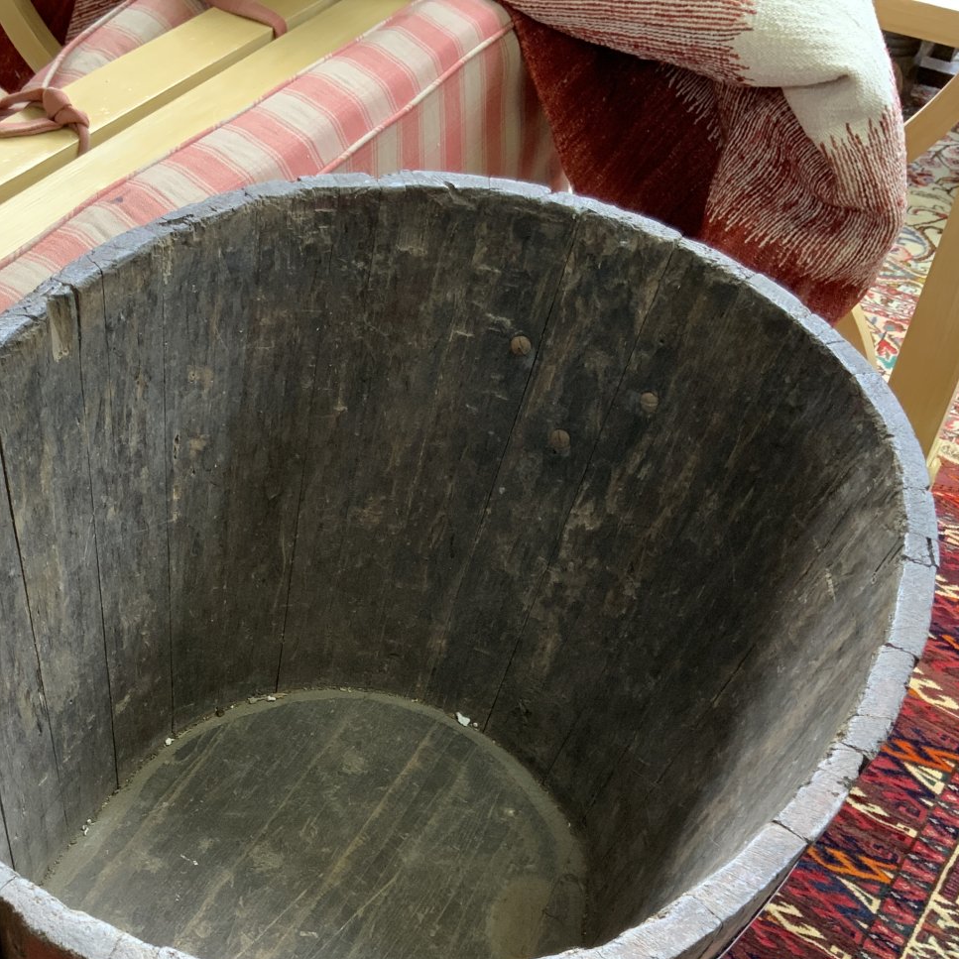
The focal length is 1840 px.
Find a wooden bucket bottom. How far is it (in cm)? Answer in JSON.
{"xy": [332, 845], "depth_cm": 145.1}
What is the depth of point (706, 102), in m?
1.674
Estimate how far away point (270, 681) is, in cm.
157.5
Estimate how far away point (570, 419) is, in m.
1.414
